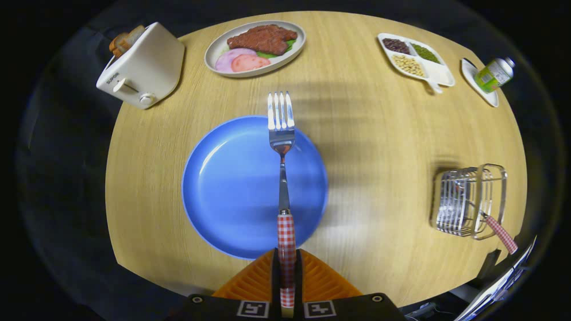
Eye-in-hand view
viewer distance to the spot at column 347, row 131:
25 centimeters
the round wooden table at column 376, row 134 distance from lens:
24 centimeters
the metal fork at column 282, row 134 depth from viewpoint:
15 centimeters
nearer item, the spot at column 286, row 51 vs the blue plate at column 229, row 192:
the blue plate at column 229, row 192
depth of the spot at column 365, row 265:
20 centimeters
